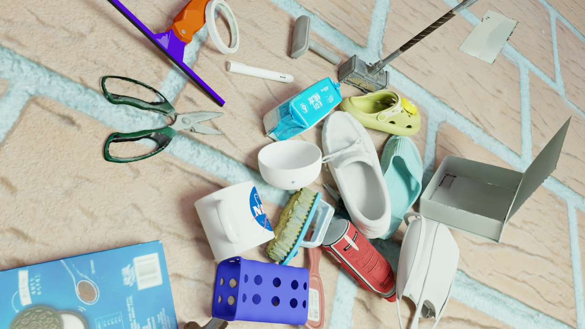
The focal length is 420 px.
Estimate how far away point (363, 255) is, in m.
0.696
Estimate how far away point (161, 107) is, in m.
0.642
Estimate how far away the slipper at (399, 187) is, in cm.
82.6
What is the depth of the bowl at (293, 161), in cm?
69.5
